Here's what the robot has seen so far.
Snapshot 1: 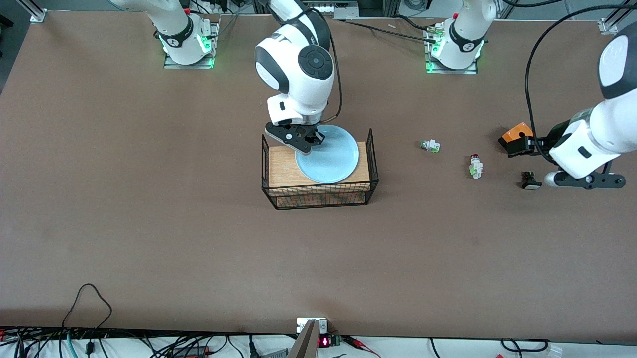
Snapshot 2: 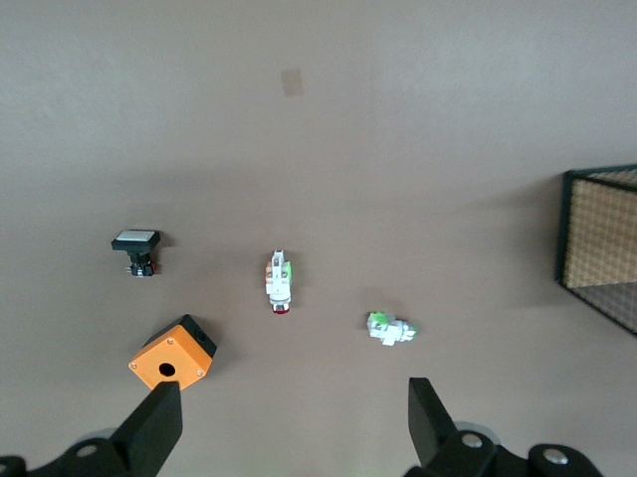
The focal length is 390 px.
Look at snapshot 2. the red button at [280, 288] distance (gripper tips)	33.3 centimetres
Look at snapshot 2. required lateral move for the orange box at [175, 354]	Left
